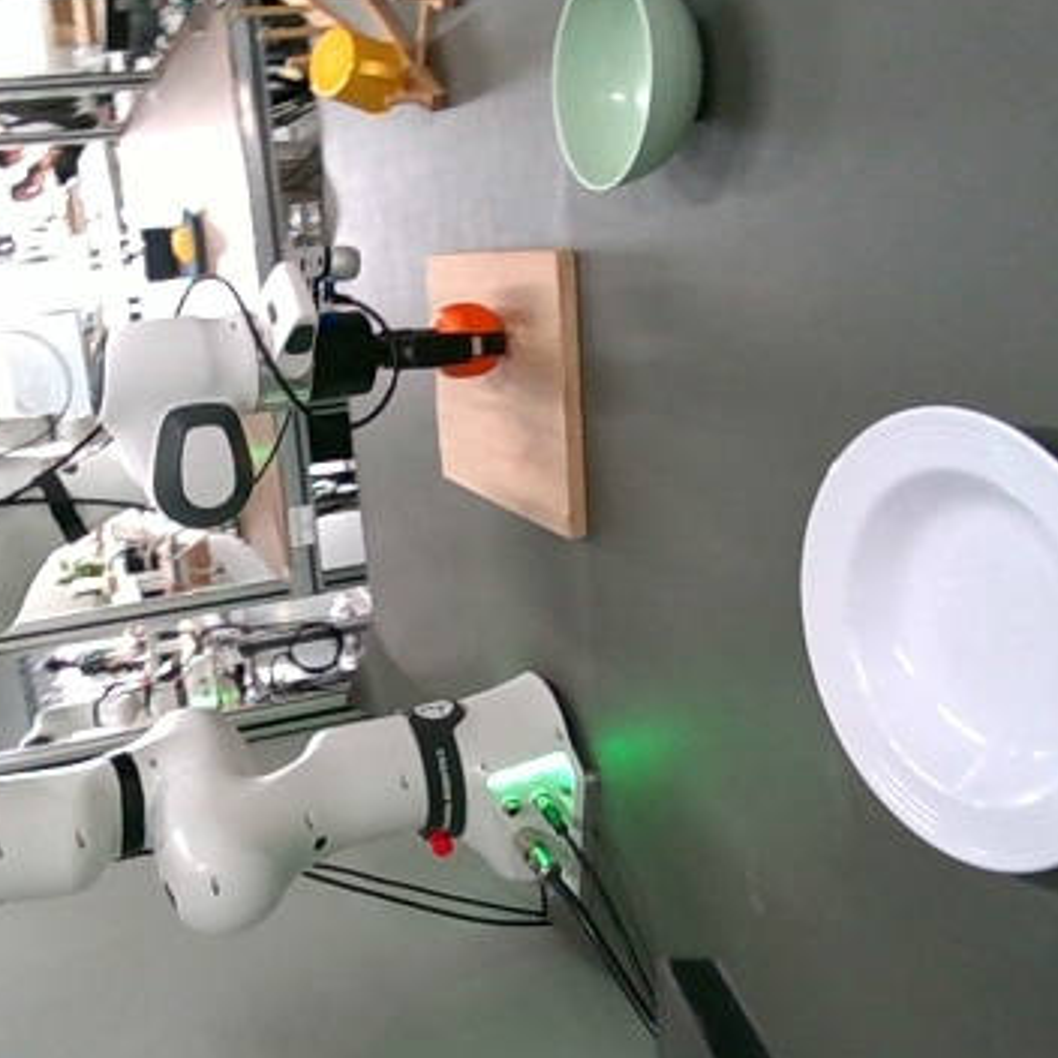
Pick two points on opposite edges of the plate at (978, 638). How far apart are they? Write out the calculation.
Physical size ≈ 21.4 cm
Opposite edges: (904, 414), (1055, 867)
Size in pixels = √((1055 - 904)² + (867 - 414)²) = 478 px
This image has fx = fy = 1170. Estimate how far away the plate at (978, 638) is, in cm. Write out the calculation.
Depth = focal length × physical size / size in pixels = 1170 × 21.4 / 478 = 52.4 cm
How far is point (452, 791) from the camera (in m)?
1.063
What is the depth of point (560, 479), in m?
0.991
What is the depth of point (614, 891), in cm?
105.0
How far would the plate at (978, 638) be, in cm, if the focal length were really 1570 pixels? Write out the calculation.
Depth = focal length × physical size / size in pixels = 1570 × 21.4 / 478 = 70.3 cm
